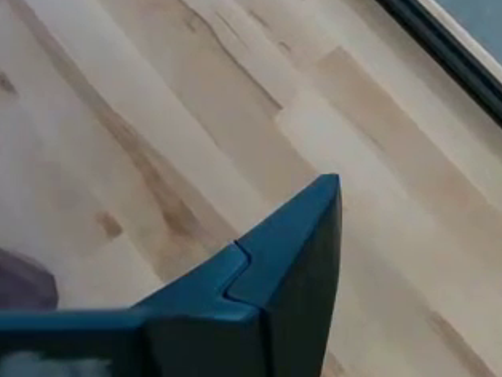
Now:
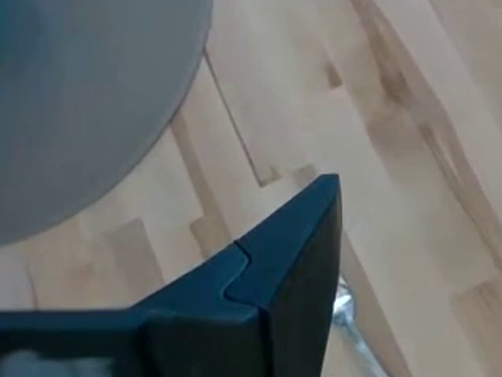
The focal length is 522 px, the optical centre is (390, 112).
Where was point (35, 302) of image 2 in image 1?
out of view
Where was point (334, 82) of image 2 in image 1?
[113, 231]
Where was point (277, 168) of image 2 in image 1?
hidden
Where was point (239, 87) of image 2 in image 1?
hidden
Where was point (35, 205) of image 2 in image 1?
out of view
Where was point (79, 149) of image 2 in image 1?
out of view
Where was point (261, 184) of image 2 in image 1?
hidden
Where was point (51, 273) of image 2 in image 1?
out of view
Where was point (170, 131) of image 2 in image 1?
out of view
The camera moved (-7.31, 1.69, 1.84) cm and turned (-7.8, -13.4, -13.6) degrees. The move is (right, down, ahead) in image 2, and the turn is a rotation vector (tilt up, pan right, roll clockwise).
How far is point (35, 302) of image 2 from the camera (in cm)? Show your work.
In image 1: out of view, so can't triangulate
Depth ≈ 36.4 cm
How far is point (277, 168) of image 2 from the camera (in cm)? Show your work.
In image 1: hidden, so can't triangulate
Depth ≈ 38.0 cm
